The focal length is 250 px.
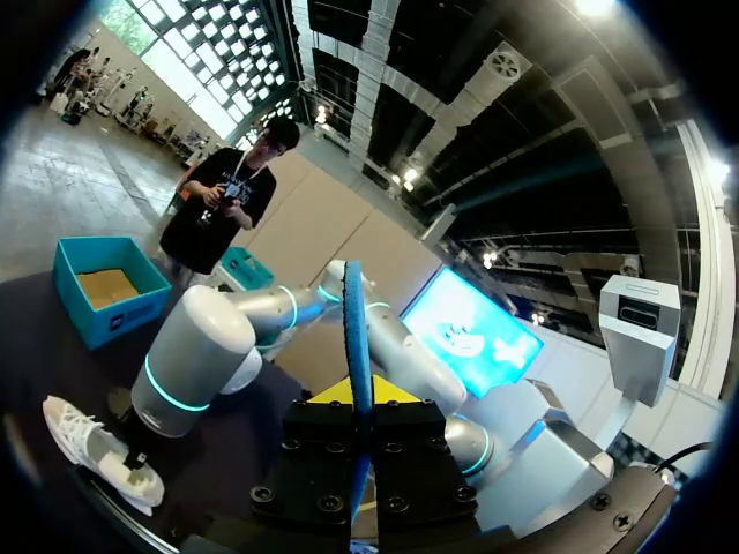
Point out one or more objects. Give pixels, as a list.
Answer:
- shoe (98, 451)
- insole (359, 335)

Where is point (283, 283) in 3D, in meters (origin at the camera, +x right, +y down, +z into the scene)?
(-0.786, 0.005, 2.191)

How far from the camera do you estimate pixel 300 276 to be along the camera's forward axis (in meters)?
2.18

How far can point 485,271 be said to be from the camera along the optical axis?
23.235 ft

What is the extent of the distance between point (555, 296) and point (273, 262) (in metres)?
6.86

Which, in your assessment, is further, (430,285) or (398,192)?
(398,192)

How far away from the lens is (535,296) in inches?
232.01

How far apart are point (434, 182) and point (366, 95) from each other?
10.117ft

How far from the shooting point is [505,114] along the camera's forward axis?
294.8 cm

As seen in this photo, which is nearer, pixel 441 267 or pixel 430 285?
pixel 430 285

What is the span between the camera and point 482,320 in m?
1.69

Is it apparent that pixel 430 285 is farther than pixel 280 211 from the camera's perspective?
No

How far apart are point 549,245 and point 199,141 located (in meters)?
9.75

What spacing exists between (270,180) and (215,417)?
129.8cm

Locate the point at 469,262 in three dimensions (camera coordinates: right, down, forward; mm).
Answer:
(3151, -627, 7100)

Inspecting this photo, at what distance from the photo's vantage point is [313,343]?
2.17 meters

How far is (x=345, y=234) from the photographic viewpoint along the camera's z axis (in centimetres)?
216.7

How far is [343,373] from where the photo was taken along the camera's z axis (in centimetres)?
217.9
